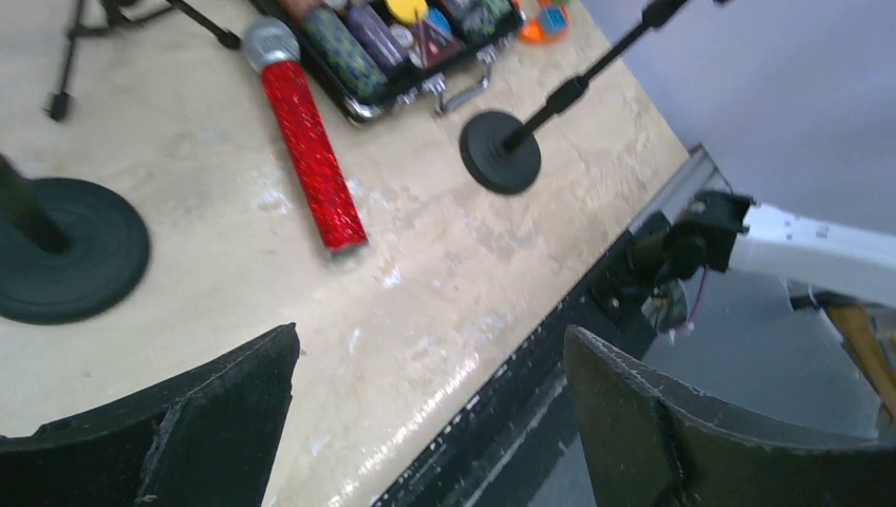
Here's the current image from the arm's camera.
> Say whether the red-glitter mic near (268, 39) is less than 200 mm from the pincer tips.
No.
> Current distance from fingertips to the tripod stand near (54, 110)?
385 mm.
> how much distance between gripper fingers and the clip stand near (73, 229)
326 mm.
